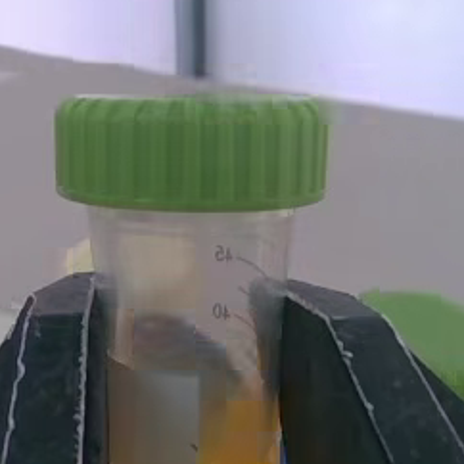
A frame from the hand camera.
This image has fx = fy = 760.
the green cap at column 208, row 154 how wide
(in centimeters)
1.2 cm

What's your best estimate of how long the green cap at column 208, row 154 is in centimeters?
3.1 cm

How much distance separates the camera from the green cap at column 208, row 154 in centimeters?
8.0 cm

